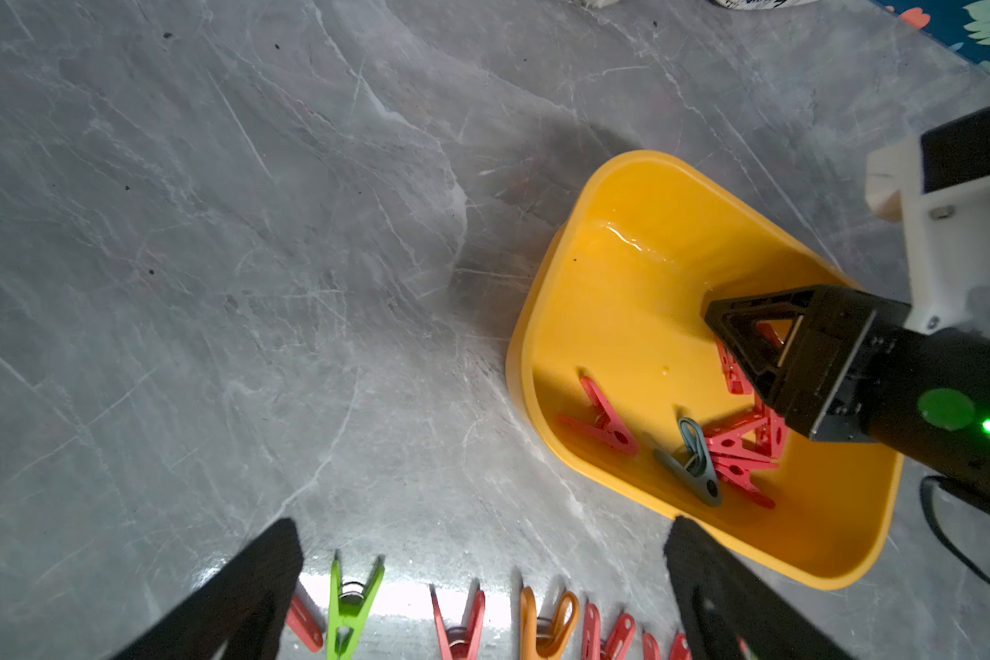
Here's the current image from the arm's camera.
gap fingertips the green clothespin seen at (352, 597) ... 157 millimeters
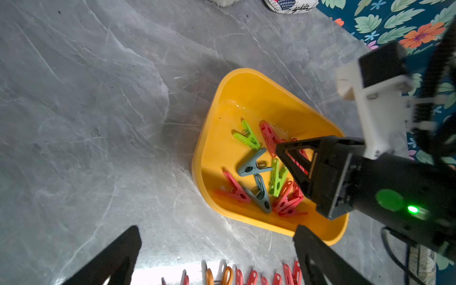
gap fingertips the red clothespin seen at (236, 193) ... 130 millimeters
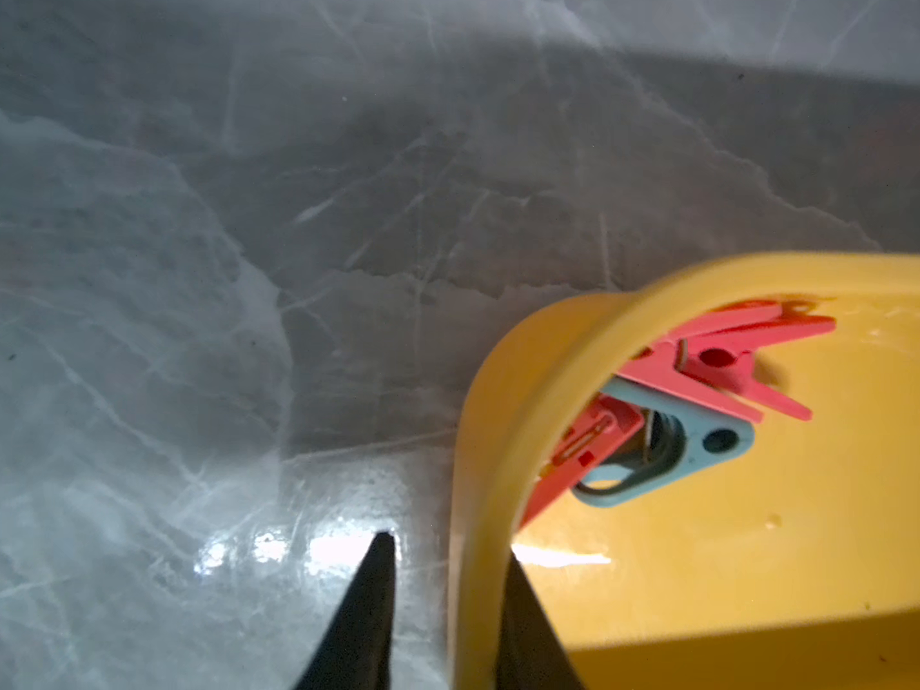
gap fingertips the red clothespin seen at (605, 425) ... 49 millimeters
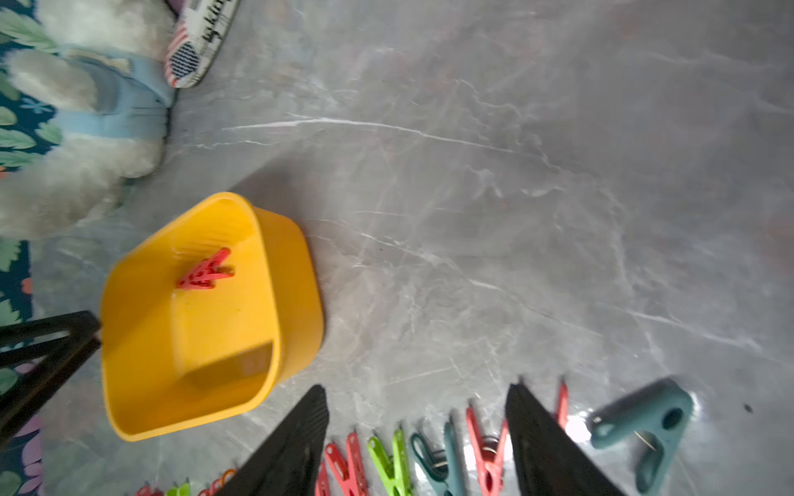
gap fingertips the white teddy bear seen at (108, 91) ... 434 millimeters
